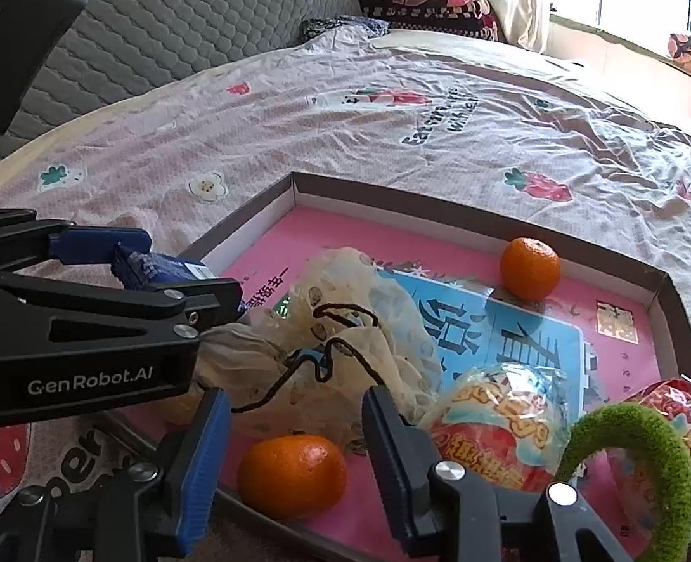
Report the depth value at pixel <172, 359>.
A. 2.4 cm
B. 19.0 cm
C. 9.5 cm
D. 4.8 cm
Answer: C
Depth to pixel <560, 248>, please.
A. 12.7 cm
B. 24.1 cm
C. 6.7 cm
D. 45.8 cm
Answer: B
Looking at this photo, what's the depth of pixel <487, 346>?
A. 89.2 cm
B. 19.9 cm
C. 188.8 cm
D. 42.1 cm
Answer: B
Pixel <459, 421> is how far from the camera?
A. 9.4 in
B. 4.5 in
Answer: B
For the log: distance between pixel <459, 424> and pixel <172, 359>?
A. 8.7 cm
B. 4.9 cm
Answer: A
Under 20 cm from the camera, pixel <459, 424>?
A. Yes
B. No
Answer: A
